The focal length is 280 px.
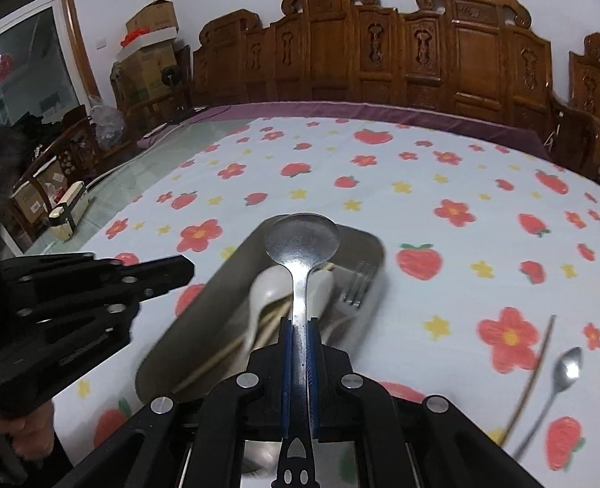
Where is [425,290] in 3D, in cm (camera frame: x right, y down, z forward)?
(11.9, 4.3, 24.0)

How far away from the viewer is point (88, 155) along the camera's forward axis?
3.505 feet

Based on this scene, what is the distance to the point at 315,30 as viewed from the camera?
3.543 feet

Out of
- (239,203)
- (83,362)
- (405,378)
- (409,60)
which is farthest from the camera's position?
(409,60)

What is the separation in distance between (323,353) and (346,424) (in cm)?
3.3

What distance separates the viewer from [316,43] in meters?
1.12

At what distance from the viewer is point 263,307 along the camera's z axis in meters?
0.23

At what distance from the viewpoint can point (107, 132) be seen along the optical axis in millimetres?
1394

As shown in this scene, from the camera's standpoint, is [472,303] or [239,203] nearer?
[472,303]

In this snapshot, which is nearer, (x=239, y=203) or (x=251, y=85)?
(x=239, y=203)

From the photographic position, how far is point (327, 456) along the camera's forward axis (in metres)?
0.15

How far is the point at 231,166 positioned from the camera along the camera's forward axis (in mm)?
514

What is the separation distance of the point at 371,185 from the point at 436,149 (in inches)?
7.79

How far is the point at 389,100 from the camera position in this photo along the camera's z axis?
107.7 cm

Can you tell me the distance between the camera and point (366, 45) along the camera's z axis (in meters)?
1.00

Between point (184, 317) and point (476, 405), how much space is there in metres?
0.24

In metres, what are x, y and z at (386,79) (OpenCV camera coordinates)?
(0.388, -0.748, 1.041)

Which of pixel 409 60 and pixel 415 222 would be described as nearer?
pixel 415 222

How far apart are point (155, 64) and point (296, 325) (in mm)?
2088

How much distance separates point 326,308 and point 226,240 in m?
0.17

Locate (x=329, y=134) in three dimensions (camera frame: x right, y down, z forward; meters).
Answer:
(0.064, -0.238, 0.561)

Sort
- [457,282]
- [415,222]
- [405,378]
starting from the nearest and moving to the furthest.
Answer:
[405,378] < [457,282] < [415,222]

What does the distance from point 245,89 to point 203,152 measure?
1116mm
